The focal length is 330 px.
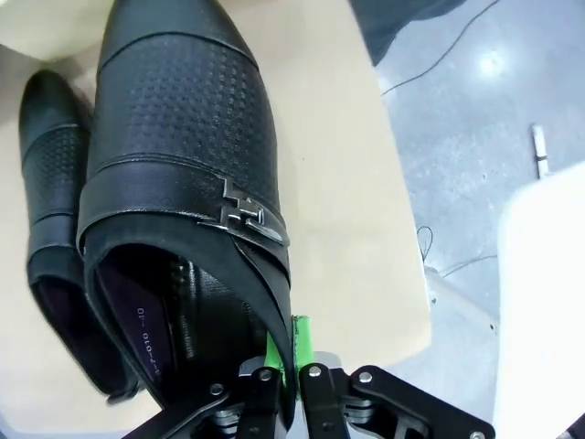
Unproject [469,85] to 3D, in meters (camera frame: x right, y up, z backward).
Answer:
(0.742, 0.597, -1.164)

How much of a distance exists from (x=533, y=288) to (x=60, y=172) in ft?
1.592

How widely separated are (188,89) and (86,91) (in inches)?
7.59

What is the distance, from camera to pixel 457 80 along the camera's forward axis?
115.6cm

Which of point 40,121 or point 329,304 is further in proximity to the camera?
point 329,304

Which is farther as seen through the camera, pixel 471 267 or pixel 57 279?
pixel 471 267

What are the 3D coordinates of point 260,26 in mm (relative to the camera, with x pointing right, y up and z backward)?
(-26, 166, -238)

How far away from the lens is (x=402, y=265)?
0.971 feet

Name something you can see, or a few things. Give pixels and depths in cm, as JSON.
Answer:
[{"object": "buckle strap", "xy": [242, 215], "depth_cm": 11.0}]

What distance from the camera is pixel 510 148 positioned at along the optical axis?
123.2cm

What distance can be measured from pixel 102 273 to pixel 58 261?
102 mm

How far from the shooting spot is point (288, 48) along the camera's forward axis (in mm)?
245

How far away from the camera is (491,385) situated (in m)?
1.443

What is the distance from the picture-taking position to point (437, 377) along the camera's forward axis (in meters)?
1.379

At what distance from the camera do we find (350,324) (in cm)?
30.3

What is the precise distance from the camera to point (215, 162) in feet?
0.367

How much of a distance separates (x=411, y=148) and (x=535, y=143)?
0.684 m
